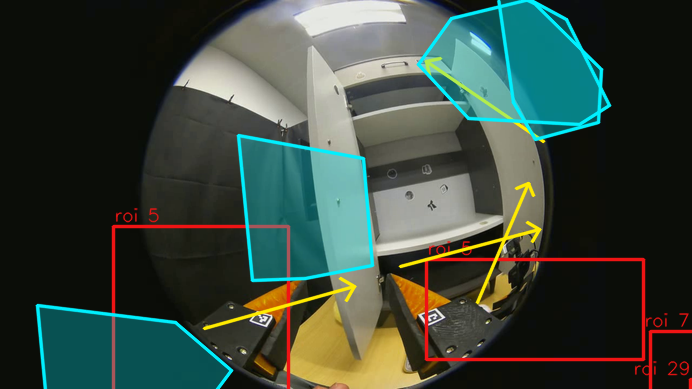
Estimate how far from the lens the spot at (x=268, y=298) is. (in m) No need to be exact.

0.09 meters

